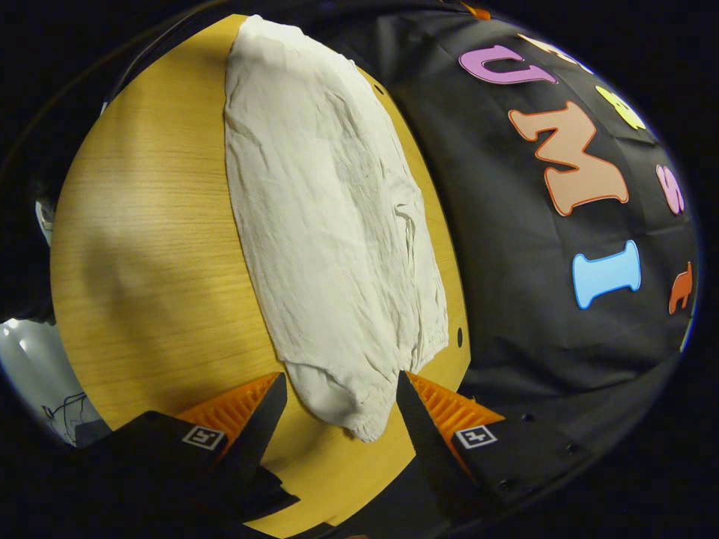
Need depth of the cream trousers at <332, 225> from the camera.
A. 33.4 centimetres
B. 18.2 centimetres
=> B. 18.2 centimetres
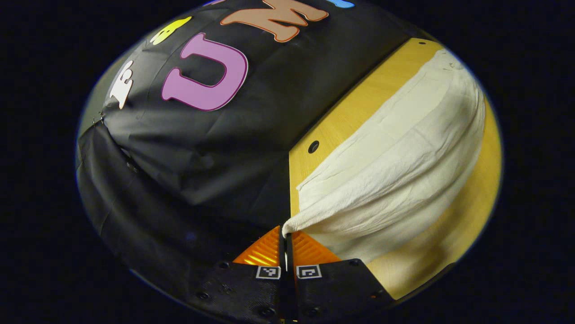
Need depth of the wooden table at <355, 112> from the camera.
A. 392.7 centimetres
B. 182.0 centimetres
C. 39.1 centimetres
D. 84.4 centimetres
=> C. 39.1 centimetres
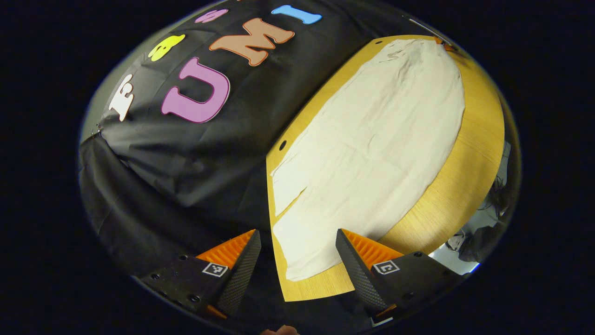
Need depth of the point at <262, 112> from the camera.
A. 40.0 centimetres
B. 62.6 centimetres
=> B. 62.6 centimetres
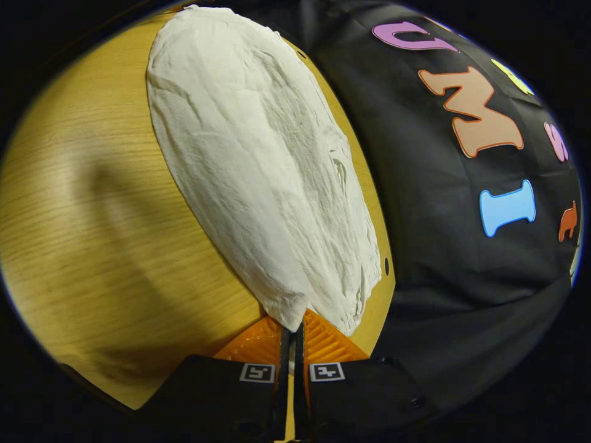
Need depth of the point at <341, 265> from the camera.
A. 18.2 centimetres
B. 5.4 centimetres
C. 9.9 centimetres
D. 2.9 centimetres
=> A. 18.2 centimetres
